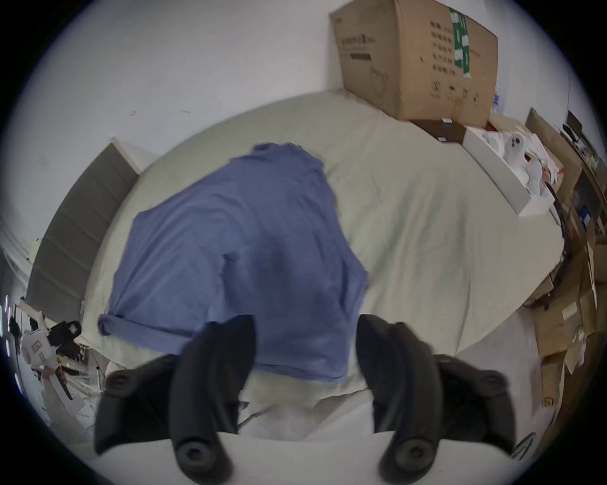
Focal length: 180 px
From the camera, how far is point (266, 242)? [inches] Approximately 11 in
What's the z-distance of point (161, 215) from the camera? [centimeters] Approximately 41 cm
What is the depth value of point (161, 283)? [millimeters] Approximately 287 mm
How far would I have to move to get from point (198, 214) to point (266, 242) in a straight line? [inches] Approximately 8 in
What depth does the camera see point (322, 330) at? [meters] Approximately 0.19 m
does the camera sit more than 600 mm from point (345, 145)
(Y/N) N
